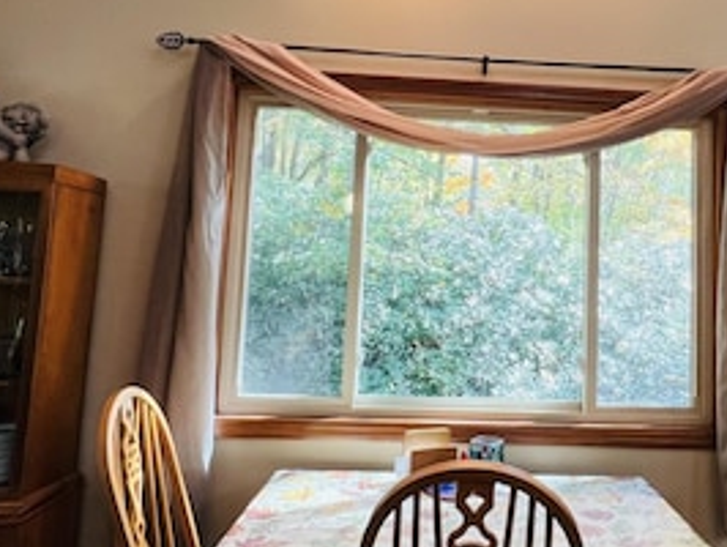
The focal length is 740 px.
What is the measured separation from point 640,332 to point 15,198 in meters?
2.01

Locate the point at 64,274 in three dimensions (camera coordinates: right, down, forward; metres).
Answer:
(-0.85, -0.02, 2.38)

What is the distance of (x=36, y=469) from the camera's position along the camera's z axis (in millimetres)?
2341

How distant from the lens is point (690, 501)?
2.40 meters

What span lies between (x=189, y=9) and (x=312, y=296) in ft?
3.50

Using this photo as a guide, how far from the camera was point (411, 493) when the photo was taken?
4.19 feet

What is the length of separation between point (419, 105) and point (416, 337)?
0.80 metres

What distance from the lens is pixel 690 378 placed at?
8.07 feet

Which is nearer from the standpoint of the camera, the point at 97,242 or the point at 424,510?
the point at 424,510

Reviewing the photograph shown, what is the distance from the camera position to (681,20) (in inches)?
94.6

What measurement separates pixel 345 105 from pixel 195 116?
1.58 feet

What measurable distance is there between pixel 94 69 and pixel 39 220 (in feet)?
2.04

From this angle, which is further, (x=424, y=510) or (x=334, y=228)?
(x=334, y=228)

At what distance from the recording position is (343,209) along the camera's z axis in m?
2.59

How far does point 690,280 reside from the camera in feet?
8.09

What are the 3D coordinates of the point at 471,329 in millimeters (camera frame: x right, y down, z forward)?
(389, 182, 2553)

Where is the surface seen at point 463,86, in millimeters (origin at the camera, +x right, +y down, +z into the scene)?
(355, -653, 2477)

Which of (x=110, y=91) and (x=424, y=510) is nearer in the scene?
(x=424, y=510)

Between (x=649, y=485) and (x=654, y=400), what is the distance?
332 mm

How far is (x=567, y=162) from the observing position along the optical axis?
2.50m

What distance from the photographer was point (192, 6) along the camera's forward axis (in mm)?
2590
